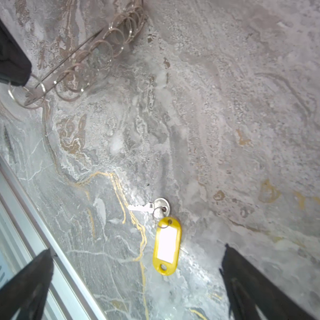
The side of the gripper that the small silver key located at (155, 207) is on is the right.
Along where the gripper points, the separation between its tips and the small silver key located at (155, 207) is 0.071 m.
